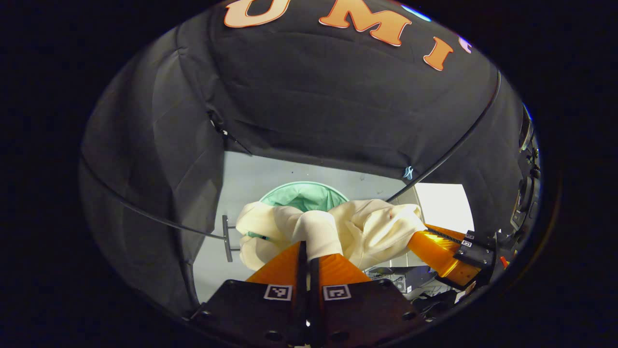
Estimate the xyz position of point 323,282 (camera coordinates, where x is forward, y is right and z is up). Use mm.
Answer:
(74, 10, -75)

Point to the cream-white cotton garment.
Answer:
(338, 226)

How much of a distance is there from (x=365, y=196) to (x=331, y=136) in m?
0.58

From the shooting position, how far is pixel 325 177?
1102 mm

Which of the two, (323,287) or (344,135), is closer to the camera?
(323,287)

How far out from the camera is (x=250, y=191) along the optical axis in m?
0.96

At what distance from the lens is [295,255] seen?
0.366 feet

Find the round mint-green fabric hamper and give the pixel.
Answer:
(304, 193)

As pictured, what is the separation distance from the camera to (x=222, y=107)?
27.57 inches

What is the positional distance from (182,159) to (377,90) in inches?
40.01

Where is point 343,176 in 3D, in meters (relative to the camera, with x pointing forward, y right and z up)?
(1.136, 0.261, 0.008)

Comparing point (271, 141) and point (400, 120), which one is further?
point (271, 141)

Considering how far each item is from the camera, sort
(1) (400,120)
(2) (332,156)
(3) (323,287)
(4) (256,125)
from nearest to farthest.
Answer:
(3) (323,287) → (1) (400,120) → (4) (256,125) → (2) (332,156)

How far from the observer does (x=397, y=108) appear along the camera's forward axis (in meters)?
0.59

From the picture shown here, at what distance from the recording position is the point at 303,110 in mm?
698

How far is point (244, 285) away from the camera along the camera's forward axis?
0.06m

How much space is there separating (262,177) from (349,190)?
62.7cm

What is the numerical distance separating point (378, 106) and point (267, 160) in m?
0.82

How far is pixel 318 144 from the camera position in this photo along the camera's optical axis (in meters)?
0.91
